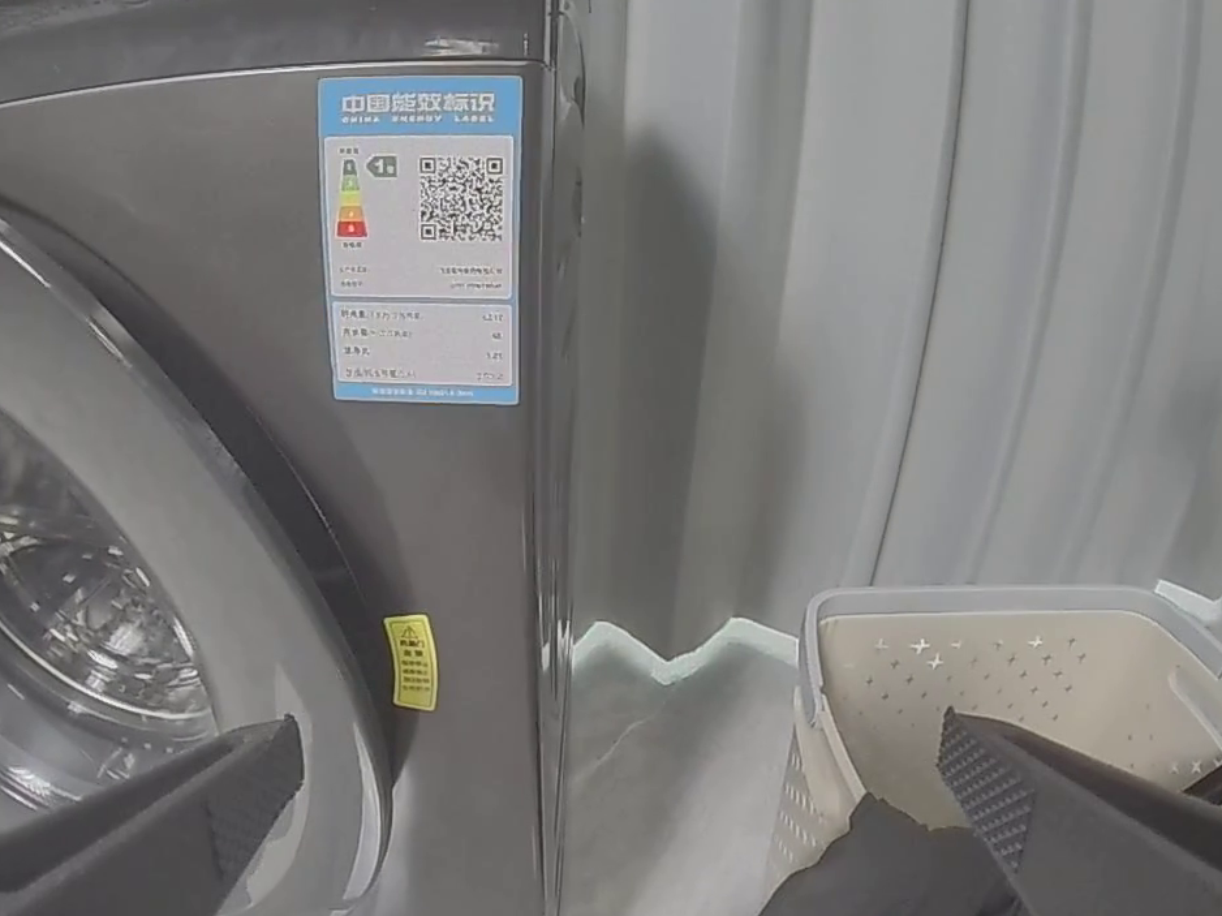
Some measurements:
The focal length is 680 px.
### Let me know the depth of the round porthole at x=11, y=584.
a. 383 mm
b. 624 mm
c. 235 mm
a

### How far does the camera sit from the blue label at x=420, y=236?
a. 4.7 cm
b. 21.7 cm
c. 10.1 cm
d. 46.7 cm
b

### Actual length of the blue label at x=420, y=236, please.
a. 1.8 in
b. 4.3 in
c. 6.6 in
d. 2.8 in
b

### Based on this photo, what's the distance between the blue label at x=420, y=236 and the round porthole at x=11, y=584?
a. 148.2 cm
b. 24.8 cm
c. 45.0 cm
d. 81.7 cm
c

